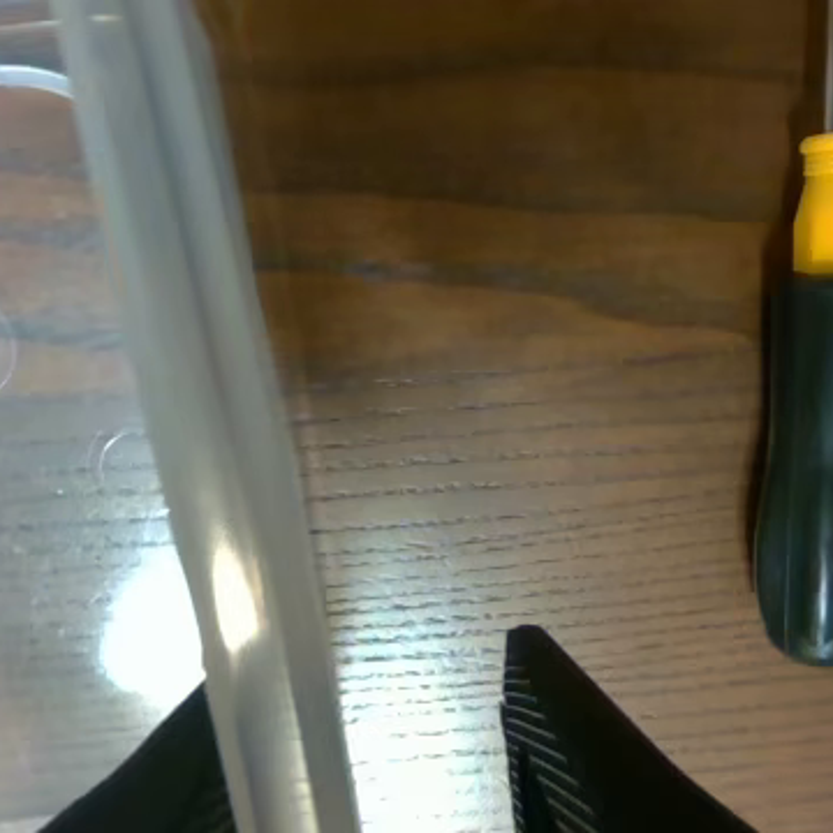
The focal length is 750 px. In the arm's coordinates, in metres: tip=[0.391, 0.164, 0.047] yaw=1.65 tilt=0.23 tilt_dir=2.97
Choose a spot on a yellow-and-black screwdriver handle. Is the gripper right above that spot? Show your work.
Yellow-and-black screwdriver handle: pixel (820, 521)
Where the gripper would land: (378, 527)
Offset right in the image ~ 0.081 m
Offset up in the image ~ 0.006 m
Image right, in the arm's axes = (cos(yaw), sin(yaw)) = (cos(1.65), sin(1.65)) = (-0.079, 0.997)
Image up, in the arm's axes = (-sin(yaw), cos(yaw)) = (-0.997, -0.079)
Move = offset right * image right + offset up * image up = 0.081 * (-0.079, 0.997) + 0.006 * (-0.997, -0.079) = (-0.012, 0.080) m
Target = tip + move = (0.391, 0.164) + (-0.012, 0.080) = (0.379, 0.244) m
Length of the move = sqrt((-0.012)**2 + 0.080**2) = 0.081 m
Lined up (within 0.02 m)? 0.081 >= 0.02, so no
